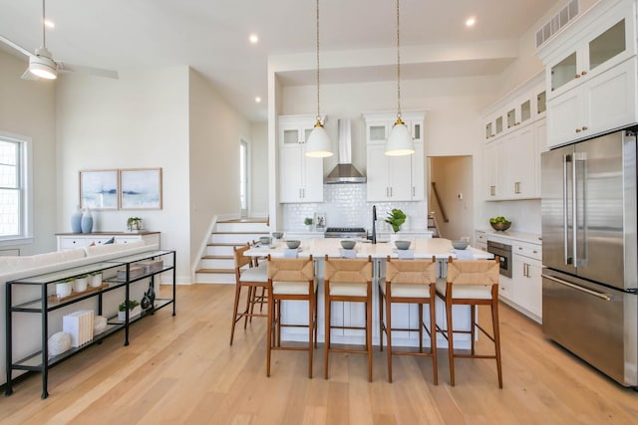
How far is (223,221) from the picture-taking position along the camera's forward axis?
6.20 metres

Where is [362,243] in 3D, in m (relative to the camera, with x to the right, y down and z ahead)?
(0.46, 0.33, 2.97)

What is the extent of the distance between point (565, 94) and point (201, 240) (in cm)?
568

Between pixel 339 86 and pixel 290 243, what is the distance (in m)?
3.76

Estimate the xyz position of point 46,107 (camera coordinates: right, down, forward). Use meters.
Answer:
(-5.09, -1.95, 5.22)

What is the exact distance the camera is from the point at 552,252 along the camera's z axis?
2615 mm

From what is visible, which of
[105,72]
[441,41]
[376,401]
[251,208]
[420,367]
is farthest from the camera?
[251,208]

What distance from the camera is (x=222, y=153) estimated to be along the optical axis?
653cm

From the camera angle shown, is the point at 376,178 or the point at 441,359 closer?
the point at 441,359

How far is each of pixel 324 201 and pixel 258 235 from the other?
159 cm

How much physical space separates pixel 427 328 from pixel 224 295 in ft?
10.2

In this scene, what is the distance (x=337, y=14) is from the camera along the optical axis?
12.2 ft

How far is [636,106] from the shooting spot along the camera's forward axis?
1922 mm

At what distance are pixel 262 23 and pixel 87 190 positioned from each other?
447 centimetres

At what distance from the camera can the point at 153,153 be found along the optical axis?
17.0ft

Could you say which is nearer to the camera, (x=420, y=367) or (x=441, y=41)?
(x=420, y=367)

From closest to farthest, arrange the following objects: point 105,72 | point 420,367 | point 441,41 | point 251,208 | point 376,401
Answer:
1. point 376,401
2. point 420,367
3. point 105,72
4. point 441,41
5. point 251,208

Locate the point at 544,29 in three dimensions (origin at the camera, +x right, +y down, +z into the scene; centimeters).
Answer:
(273, -222, 338)

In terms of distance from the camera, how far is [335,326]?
98.0 inches

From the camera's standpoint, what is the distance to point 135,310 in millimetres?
3068

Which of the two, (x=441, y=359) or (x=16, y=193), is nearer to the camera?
(x=441, y=359)

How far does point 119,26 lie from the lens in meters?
3.98

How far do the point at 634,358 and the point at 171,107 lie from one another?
6.51m
